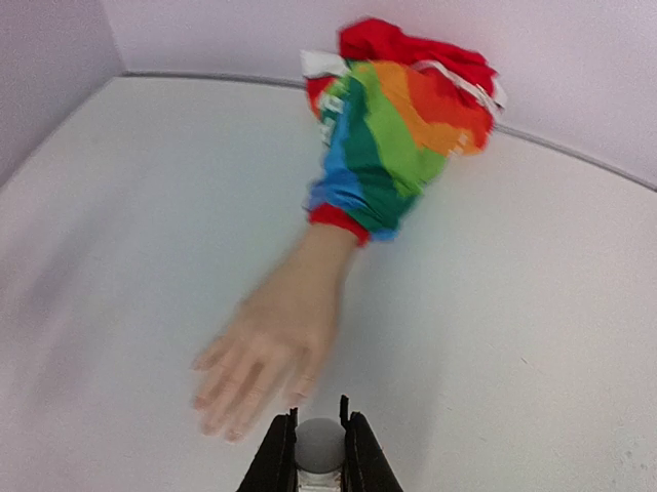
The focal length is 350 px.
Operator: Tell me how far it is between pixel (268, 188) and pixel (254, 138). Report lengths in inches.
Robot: 4.0 inches.
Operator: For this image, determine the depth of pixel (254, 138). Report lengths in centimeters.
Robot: 45.9 centimeters.
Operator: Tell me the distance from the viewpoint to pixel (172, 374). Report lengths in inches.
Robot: 11.1 inches.
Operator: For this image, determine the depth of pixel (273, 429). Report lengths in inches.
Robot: 3.2 inches.
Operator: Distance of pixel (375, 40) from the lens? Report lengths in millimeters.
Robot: 408 millimeters.
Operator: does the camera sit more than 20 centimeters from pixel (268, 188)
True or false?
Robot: True.
